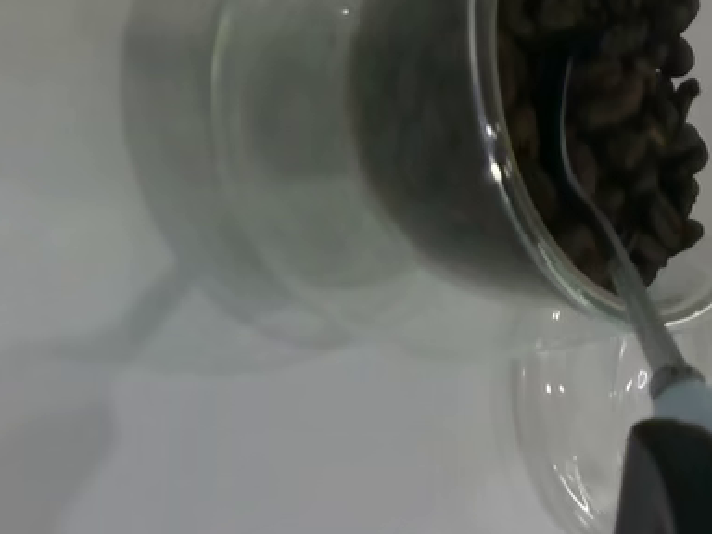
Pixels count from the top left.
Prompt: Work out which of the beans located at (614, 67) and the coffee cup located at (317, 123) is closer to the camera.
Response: beans

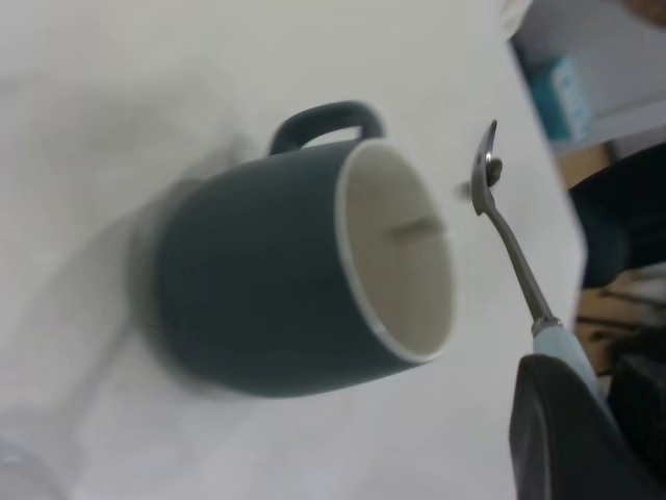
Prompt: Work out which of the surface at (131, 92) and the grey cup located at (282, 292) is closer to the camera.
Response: grey cup located at (282, 292)

